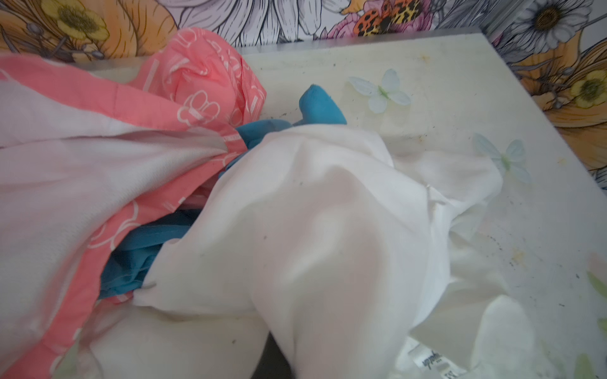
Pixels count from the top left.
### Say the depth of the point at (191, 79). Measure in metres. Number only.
0.253

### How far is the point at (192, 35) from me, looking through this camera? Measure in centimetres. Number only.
26.3

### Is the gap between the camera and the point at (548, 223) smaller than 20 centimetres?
no

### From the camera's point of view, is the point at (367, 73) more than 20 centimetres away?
yes

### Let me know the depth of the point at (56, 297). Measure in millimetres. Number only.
126

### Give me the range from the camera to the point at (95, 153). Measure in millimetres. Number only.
148

